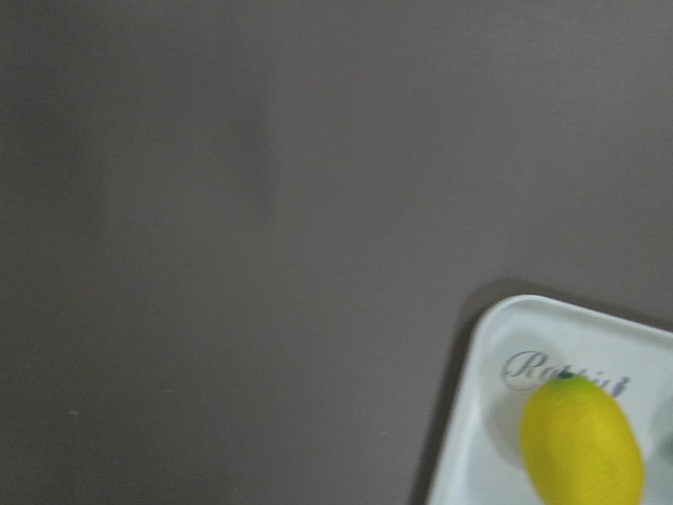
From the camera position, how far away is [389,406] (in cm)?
30.2

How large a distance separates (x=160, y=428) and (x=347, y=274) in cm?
14.1

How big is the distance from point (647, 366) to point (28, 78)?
1.338 ft

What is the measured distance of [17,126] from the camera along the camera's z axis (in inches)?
10.07

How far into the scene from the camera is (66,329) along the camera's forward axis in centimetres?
27.1

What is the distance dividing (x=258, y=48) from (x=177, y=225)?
10.7cm

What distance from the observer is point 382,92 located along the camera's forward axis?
27.9 centimetres

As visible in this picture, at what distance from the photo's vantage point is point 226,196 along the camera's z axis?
0.274 metres

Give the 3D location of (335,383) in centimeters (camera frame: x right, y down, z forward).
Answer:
(-0.1, 7.7, 29.6)

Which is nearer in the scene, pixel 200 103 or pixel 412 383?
pixel 200 103

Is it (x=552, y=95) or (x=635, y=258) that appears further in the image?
(x=635, y=258)

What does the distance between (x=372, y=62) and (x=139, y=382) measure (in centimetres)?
22.5

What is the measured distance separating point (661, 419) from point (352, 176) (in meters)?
0.266

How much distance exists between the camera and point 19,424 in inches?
10.76

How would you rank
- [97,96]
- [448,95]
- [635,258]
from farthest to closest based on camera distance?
[635,258] → [448,95] → [97,96]

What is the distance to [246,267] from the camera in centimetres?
28.1

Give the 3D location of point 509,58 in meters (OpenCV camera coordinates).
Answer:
(0.101, -0.116, 0.287)

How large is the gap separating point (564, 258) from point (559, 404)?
9.0 cm

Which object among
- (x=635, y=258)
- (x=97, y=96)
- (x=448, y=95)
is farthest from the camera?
(x=635, y=258)

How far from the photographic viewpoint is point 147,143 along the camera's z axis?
0.266m

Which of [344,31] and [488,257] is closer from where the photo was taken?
[344,31]

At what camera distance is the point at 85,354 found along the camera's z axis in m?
0.274

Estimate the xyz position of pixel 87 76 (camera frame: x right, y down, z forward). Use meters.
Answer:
(-0.132, -0.095, 0.258)
